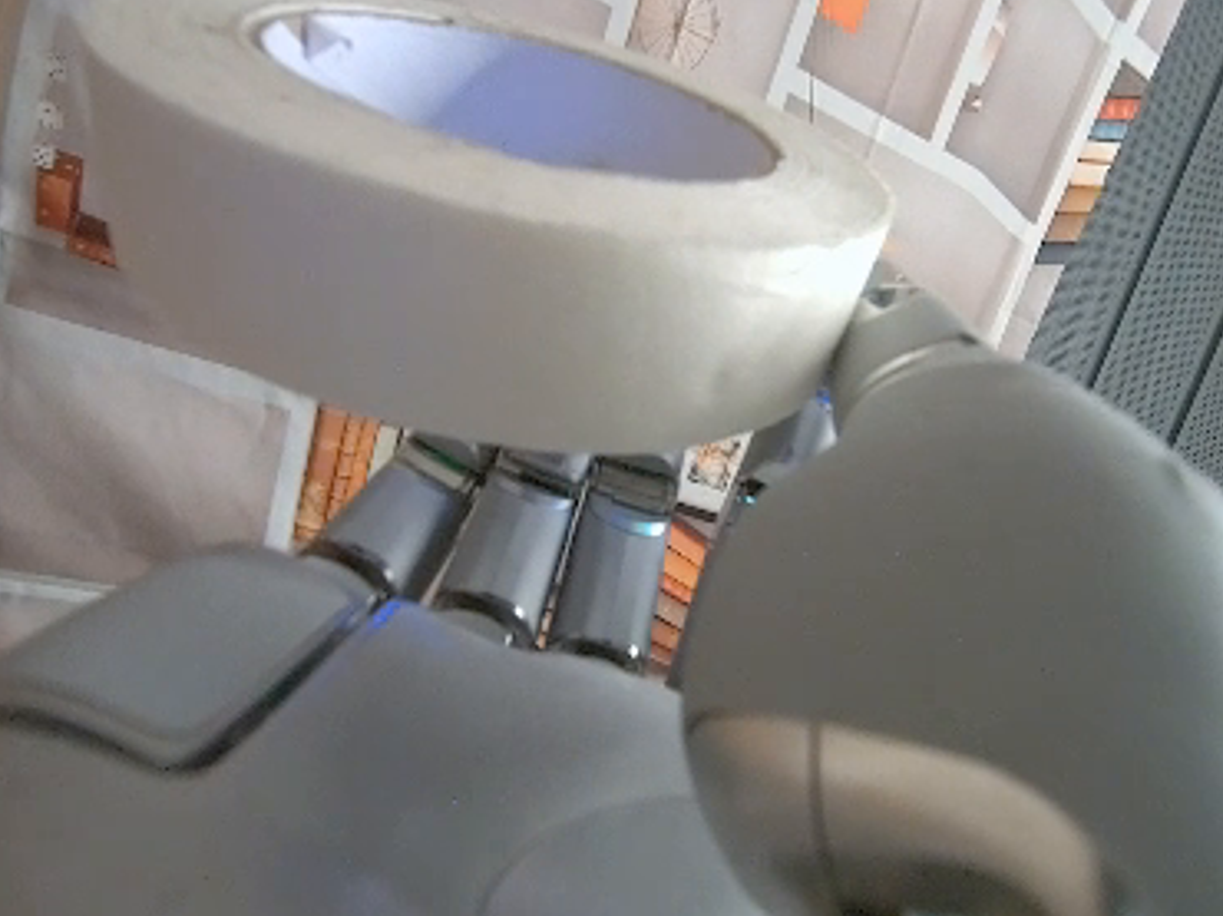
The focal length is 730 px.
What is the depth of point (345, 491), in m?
0.59
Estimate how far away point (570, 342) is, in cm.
7.5
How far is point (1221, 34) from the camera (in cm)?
139.5
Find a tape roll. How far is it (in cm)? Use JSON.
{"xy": [527, 246], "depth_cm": 7.0}
